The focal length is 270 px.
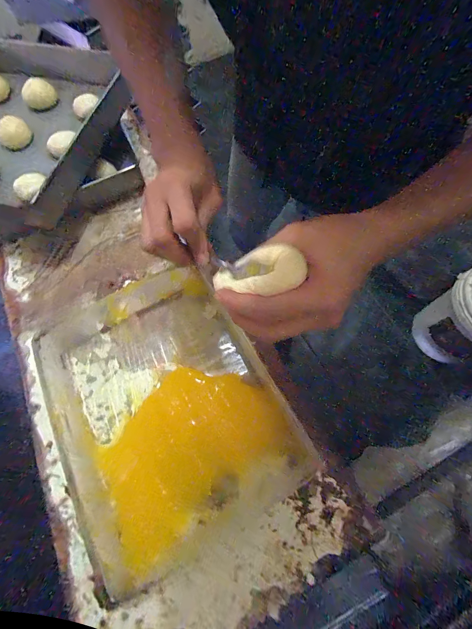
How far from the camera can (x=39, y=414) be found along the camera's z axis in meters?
0.431

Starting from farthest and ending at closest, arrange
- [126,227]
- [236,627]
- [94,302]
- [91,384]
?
[126,227], [94,302], [91,384], [236,627]

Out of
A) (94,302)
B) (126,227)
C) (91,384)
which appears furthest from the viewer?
(126,227)

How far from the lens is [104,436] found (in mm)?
408

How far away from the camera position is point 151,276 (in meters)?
0.507

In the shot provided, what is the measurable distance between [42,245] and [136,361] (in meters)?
0.336

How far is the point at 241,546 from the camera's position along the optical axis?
353 millimetres

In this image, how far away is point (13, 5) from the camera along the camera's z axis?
72.3 cm

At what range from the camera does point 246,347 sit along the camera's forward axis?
0.441 m

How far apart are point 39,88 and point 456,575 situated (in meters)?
1.069

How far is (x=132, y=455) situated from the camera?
15.62 inches

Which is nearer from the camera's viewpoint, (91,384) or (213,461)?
(213,461)

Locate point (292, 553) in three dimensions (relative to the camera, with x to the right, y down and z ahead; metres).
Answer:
(0.072, 0.306, 0.347)

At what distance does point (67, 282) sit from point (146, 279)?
0.158 meters

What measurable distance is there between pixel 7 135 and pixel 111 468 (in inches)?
26.04

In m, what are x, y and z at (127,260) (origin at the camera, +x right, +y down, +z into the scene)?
(-0.212, -0.105, 0.528)

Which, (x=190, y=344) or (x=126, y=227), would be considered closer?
(x=190, y=344)

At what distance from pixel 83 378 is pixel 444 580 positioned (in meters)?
0.527

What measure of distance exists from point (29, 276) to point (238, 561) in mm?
591

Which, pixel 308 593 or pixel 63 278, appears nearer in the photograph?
pixel 308 593

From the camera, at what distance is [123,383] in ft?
1.439

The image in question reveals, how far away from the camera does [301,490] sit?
14.66 inches

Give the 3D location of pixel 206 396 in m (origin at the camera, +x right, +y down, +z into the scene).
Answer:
(-0.046, 0.130, 0.429)
